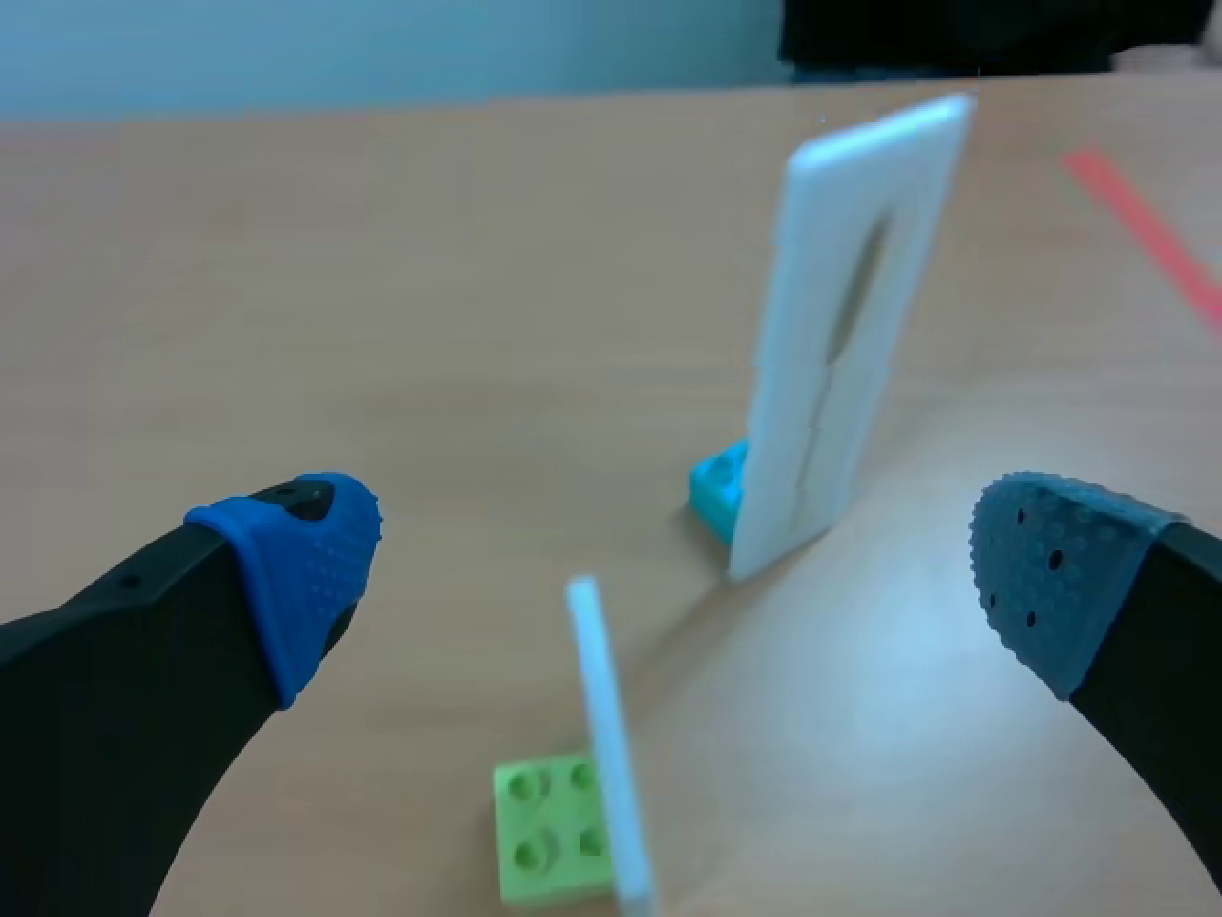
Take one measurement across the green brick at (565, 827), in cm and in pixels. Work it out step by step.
Physical size ≈ 2.9 cm
Edge pixels: (496, 837), (604, 822)
Size in pixels = sqrt((604 - 496)^2 + (837 - 822)^2) = 109 px
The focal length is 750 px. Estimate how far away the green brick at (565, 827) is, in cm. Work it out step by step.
Distance from the camera = focal length * physical size / size in pixels = 750 * 2.9 / 109 = 20.0 cm
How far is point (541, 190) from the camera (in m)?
0.406
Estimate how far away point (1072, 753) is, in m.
0.218
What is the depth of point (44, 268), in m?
0.371
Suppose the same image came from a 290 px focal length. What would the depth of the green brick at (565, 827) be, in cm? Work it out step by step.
Distance from the camera = focal length * physical size / size in pixels = 290 * 2.9 / 109 = 7.7 cm
